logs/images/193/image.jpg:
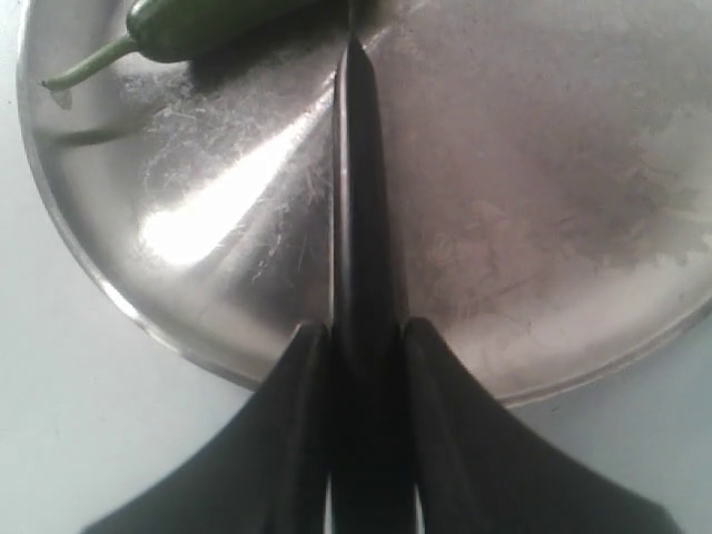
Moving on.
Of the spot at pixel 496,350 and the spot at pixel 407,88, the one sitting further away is the spot at pixel 407,88.
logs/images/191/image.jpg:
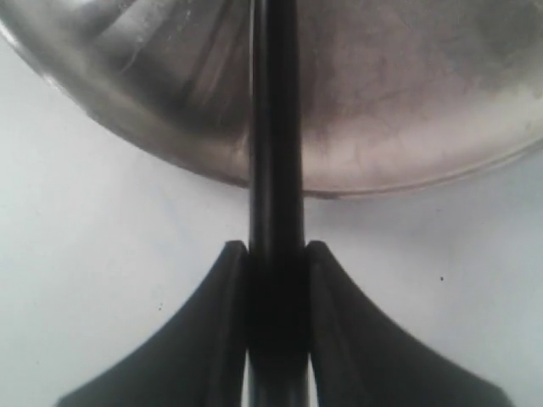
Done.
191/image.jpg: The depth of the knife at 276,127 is 11.4 centimeters.
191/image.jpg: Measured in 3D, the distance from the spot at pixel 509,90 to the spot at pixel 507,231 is 4.8 centimeters.
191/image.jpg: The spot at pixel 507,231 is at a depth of 14.8 centimeters.
